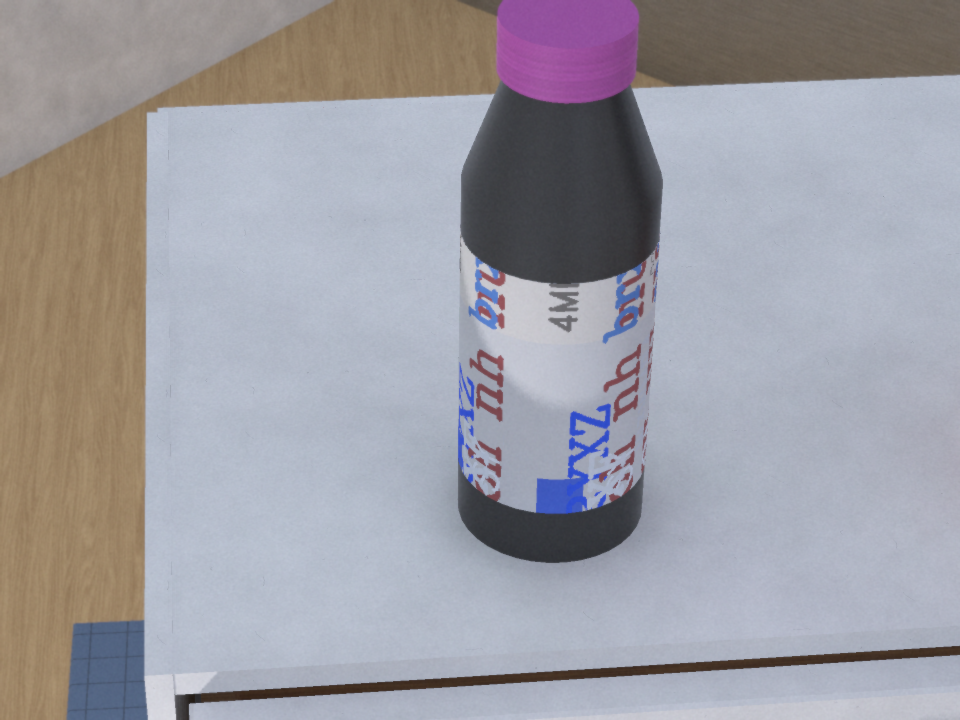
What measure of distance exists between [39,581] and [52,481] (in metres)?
0.191

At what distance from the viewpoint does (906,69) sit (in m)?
3.656

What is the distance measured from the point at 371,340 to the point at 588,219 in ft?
0.457

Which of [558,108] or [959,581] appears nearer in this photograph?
[558,108]

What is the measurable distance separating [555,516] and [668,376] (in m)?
0.083

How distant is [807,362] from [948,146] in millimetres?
124

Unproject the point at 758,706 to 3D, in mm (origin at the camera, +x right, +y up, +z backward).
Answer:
(63, -78, -564)

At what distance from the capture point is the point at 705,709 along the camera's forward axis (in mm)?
563

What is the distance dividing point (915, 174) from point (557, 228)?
9.03 inches

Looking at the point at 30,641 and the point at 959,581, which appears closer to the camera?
the point at 959,581

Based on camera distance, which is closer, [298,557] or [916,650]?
[298,557]

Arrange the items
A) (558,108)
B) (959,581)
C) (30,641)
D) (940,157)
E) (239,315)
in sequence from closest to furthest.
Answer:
(558,108) → (959,581) → (239,315) → (940,157) → (30,641)

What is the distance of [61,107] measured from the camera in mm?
3757

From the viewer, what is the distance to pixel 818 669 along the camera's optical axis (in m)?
0.572

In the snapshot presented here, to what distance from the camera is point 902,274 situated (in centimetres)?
69.1

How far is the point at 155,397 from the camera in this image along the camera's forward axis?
63.9cm

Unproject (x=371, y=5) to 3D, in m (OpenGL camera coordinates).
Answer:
(-0.181, 0.591, -4.170)

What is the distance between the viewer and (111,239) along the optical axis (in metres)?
3.579

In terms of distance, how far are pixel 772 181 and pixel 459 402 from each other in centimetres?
18.1

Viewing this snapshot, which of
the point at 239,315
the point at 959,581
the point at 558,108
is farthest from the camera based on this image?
the point at 239,315

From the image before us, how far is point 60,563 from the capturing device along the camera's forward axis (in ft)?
9.841

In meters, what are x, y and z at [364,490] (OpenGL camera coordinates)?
(-0.028, -0.032, -0.610)

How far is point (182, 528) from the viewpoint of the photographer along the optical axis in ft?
1.960
